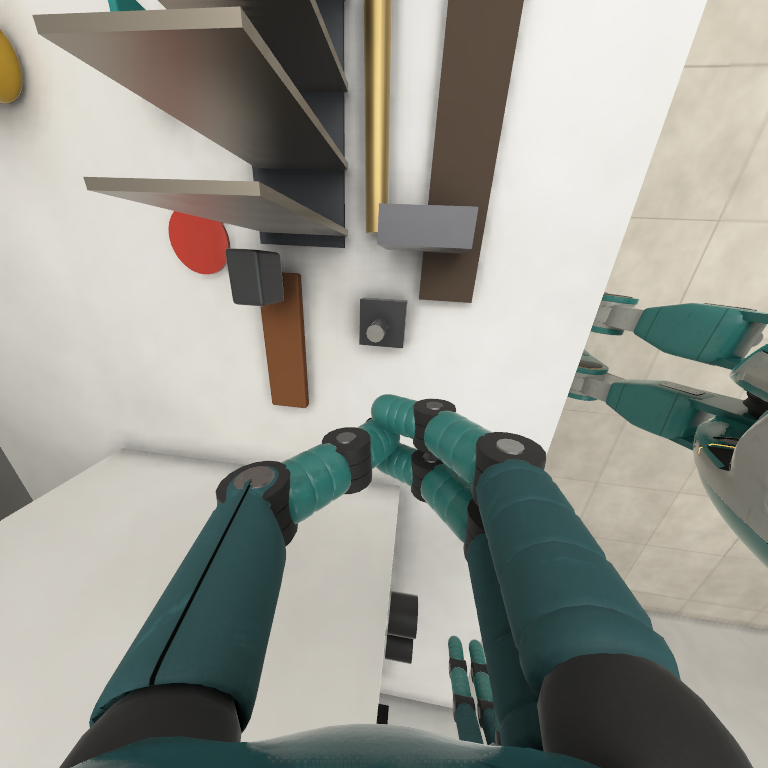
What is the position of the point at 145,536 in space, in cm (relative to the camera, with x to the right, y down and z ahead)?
(-29.6, 18.9, 33.6)

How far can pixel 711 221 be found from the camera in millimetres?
970

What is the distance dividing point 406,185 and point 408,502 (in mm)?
436

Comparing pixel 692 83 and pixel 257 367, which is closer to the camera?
pixel 257 367

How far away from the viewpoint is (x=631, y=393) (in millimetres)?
667

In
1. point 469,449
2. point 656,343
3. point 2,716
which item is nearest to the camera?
point 469,449

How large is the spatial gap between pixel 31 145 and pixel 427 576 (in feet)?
2.728

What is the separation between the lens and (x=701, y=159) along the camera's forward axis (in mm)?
912

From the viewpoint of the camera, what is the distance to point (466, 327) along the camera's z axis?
0.330 meters

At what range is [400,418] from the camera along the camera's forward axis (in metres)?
0.106

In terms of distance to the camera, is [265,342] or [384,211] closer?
[384,211]

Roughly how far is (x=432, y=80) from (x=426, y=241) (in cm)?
16.0

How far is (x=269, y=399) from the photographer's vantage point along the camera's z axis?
1.333ft

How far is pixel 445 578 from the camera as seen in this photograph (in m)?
0.510

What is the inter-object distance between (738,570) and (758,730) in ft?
2.243

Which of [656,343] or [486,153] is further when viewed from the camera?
[656,343]

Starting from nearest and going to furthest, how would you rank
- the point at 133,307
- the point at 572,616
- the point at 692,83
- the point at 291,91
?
the point at 572,616 < the point at 291,91 < the point at 133,307 < the point at 692,83

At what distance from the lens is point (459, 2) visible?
222mm

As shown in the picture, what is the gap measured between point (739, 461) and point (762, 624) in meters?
2.679

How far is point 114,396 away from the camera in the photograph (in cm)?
44.3

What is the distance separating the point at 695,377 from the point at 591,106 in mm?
1511

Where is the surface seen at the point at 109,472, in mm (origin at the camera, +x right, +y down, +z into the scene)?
(-436, 141, 431)

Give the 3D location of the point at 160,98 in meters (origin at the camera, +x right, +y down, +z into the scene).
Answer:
(-0.141, -0.180, 0.171)
